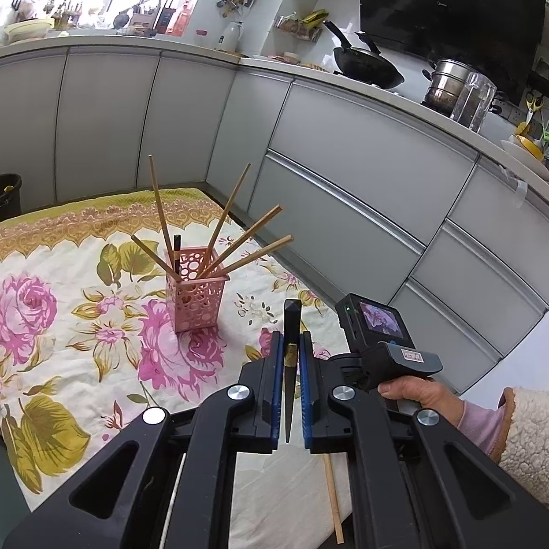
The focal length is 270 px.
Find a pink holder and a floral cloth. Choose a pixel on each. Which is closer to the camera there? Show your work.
Pink holder: at (191, 300), depth ≈ 34.4 cm
Floral cloth: at (81, 346), depth ≈ 27.9 cm
Depths: 27.9 < 34.4
Closer to the camera: floral cloth
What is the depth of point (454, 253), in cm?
69.3
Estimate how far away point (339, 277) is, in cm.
99.1
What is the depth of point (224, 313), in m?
0.43
